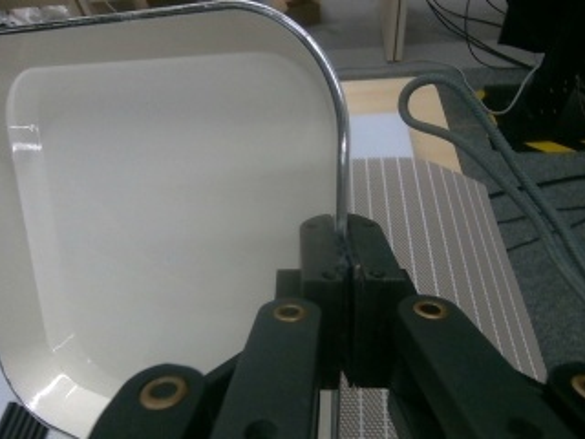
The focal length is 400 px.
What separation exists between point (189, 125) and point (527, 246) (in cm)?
108.4

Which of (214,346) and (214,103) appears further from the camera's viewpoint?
(214,346)

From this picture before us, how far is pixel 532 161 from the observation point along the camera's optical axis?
120.2 cm

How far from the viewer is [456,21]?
1785 millimetres

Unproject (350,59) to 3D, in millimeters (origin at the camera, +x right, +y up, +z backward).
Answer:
(245, 682, -1688)

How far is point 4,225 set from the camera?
0.179 meters

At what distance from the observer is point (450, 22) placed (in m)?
1.773

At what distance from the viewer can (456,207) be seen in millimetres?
306

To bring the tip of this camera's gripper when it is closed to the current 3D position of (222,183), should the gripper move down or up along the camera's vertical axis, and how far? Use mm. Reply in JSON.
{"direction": "up", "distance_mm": 21}

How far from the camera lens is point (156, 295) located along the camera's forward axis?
0.179 m

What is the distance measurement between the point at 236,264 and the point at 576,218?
119.0 centimetres

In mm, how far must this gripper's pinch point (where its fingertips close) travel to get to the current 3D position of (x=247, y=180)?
56

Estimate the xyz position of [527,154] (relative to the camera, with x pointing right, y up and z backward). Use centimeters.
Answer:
(73.3, 20.3, -122.2)

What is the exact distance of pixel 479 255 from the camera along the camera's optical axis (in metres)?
0.283

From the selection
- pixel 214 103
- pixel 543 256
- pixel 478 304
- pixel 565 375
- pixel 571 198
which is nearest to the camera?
pixel 565 375

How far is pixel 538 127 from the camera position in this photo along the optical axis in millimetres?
1280

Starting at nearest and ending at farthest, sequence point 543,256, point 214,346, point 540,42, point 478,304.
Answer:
point 214,346
point 478,304
point 543,256
point 540,42

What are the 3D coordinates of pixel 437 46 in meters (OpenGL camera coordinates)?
(0.617, 0.735, -1.673)

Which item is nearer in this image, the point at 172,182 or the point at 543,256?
the point at 172,182

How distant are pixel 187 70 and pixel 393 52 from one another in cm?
166.2

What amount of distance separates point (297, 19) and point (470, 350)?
213.0 cm

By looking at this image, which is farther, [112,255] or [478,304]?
[478,304]

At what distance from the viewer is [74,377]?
0.195 m

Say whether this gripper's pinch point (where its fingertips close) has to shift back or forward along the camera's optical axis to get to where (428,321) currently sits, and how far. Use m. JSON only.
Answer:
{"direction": "back", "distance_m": 0.045}

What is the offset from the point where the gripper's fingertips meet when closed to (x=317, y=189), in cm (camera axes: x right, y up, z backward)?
(-0.2, 1.7, -2.7)

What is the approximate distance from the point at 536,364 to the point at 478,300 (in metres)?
0.051

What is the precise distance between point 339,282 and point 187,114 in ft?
0.358
